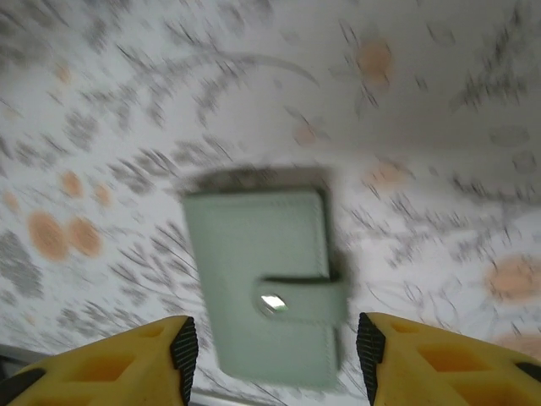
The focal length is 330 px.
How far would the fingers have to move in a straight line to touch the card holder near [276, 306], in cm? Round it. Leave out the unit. 6
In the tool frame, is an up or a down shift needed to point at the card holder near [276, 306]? down
